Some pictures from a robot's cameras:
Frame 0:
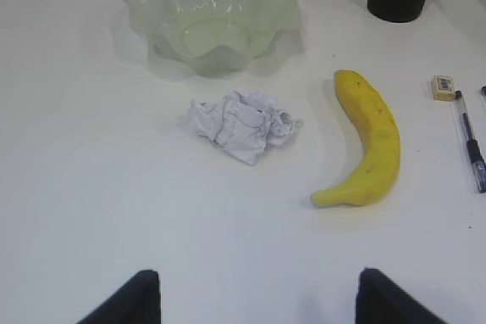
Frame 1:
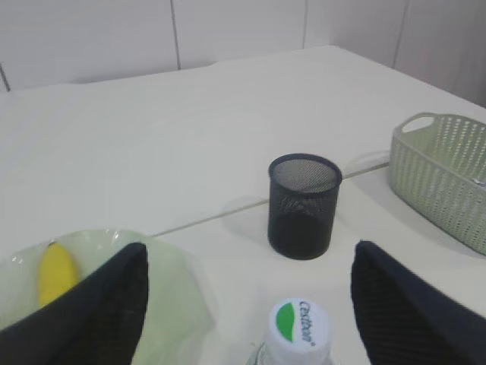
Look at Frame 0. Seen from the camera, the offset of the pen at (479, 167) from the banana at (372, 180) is 0.124 m to the right, 0.014 m up and 0.047 m forward.
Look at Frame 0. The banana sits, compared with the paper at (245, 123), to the right in the photo.
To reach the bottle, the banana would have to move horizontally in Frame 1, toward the right.
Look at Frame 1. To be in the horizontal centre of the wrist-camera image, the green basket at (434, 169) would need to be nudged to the left.
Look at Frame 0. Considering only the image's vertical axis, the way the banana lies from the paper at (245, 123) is down.
